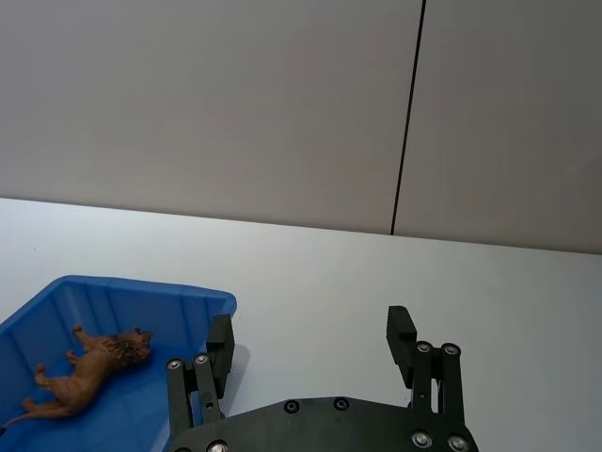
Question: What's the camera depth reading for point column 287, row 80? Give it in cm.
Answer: 49.5

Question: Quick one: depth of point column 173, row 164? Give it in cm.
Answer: 58.3

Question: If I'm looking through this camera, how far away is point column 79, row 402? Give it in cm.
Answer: 29.8

